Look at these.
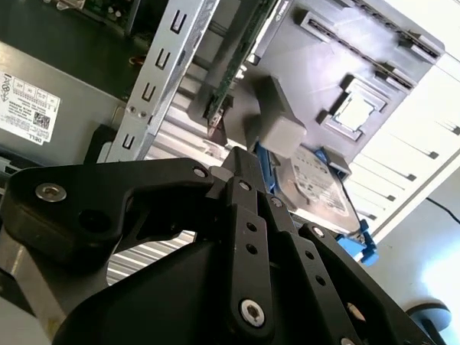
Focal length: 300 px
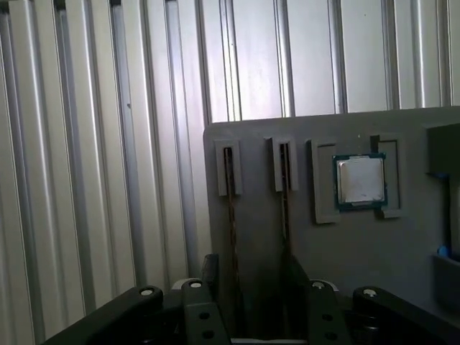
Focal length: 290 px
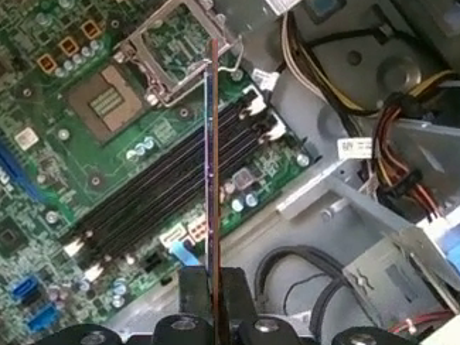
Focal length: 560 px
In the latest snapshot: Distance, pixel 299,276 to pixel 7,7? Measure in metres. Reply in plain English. distance from pixel 299,276 to pixel 7,7 is roughly 0.271 meters
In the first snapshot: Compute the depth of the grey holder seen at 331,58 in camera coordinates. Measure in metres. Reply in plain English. The grey holder seen at 331,58 is at a depth of 0.326 meters.
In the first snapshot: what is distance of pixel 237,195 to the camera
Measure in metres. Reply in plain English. From the lens, pixel 237,195 is about 0.113 meters away.
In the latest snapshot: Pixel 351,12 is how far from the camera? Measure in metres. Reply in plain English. From where the picture was taken, pixel 351,12 is about 0.379 meters away.
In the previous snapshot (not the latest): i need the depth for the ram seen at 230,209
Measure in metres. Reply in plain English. The ram seen at 230,209 lies at roughly 0.199 meters from the camera.
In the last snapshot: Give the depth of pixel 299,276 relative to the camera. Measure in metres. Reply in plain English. Pixel 299,276 appears at a camera distance of 0.404 meters.
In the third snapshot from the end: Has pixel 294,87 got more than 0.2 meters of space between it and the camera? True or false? true
